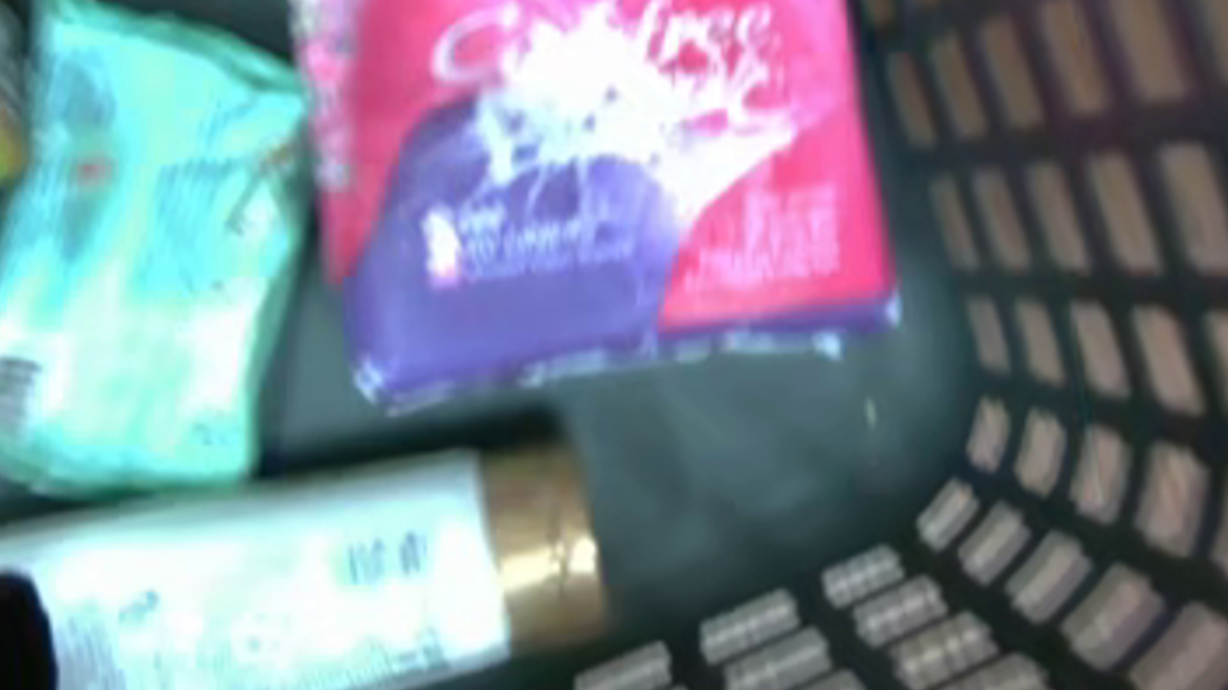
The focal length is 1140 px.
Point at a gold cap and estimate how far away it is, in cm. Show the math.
Pixel: (533, 481)
Endpoints: (523, 451), (564, 642)
Apparent size = √((564 - 523)² + (642 - 451)²) = 195 px
Real size ≈ 4.7 cm
Distance = focal length · real size / apparent size = 1140 · 4.7 / 195 = 27.5 cm
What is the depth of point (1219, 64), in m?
0.20
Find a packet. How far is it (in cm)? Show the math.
Pixel: (99, 394)
Endpoints: (71, 490), (199, 28)
Apparent size = √((199 - 71)² + (490 - 28)²) = 479 px
Real size ≈ 11.8 cm
Distance = focal length · real size / apparent size = 1140 · 11.8 / 479 = 28.1 cm
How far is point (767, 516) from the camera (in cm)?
32.1
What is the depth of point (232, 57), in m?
0.27
